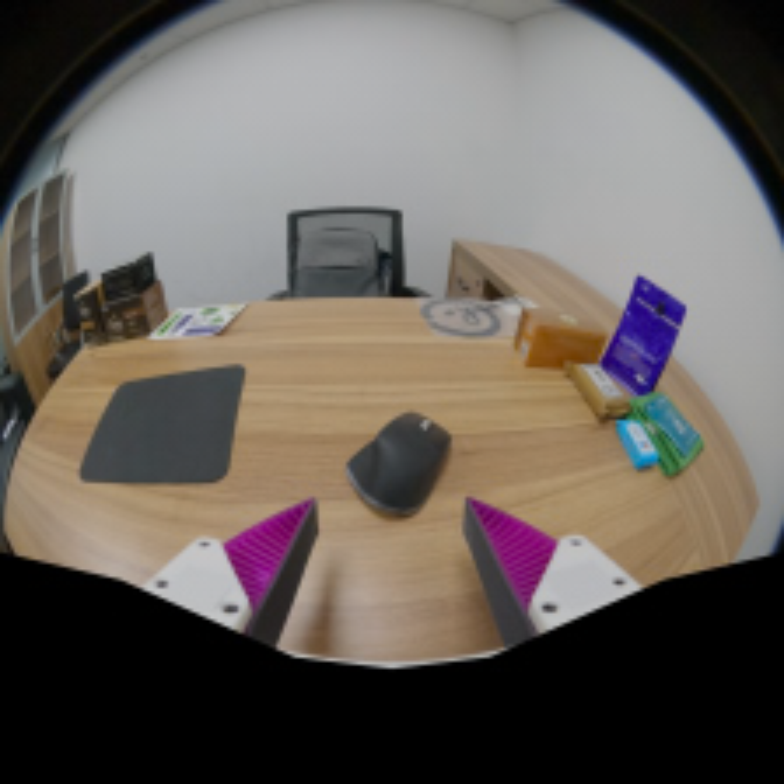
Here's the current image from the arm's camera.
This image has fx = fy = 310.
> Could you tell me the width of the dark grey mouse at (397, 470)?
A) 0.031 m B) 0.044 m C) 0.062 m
C
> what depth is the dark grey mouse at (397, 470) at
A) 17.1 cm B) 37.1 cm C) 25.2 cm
C
